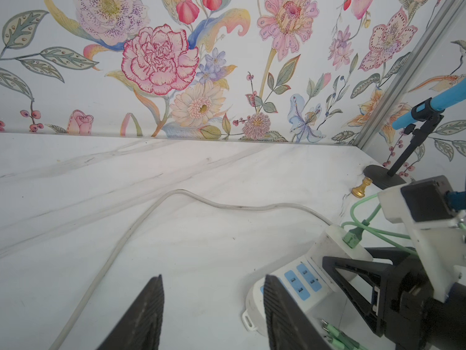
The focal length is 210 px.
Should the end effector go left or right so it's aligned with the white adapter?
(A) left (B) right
B

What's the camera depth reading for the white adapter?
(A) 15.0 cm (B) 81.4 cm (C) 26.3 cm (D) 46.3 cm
C

